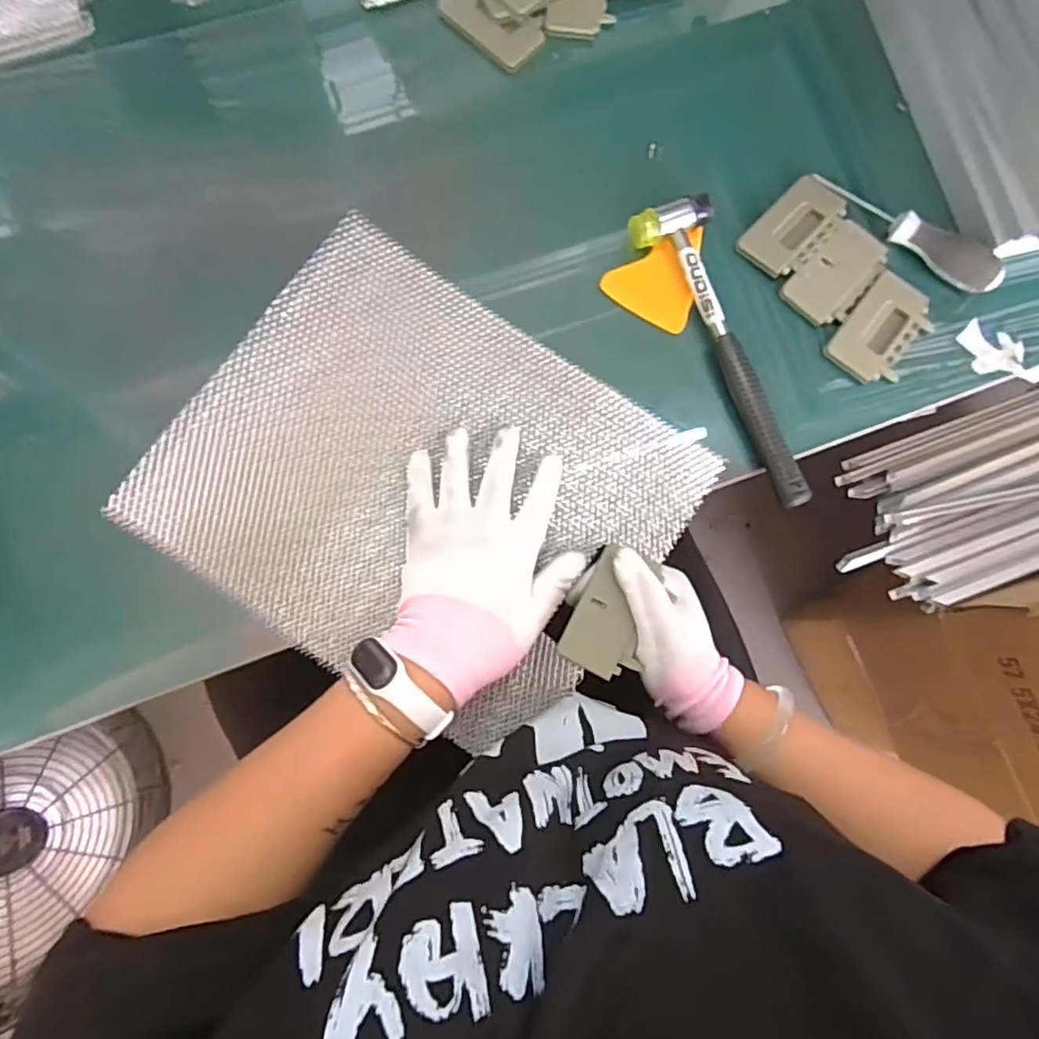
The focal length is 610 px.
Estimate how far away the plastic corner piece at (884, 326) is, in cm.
46.1
